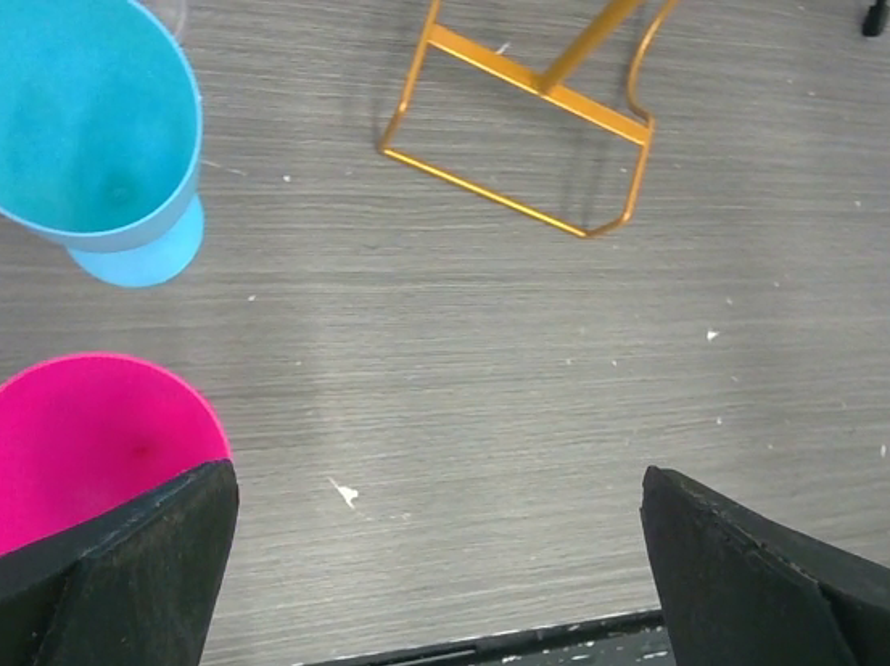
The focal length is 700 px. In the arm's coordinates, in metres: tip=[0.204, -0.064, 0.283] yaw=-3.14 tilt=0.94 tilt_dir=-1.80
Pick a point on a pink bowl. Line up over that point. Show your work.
Pink bowl: pixel (39, 430)
Going straight down, the gripper lands at: (301, 434)
Error right in the picture: about -0.111 m
Error up in the picture: about 0.006 m
Picture right, in the arm's axes = (cos(yaw), sin(yaw)) = (cos(-3.14), sin(-3.14)) = (-1.000, -0.002)
Picture up, in the arm's axes = (-sin(yaw), cos(yaw)) = (0.002, -1.000)
Move = error right * picture right + error up * picture up = -0.111 * (-1.000, -0.002) + 0.006 * (0.002, -1.000) = (0.111, -0.006) m
New position = tip + move = (0.204, -0.064) + (0.111, -0.006) = (0.315, -0.070) m
Length of the move = sqrt(0.111^2 + (-0.006)^2) = 0.111 m
Lined up before moving (within 0.02 m)? 0.111 >= 0.02, so no
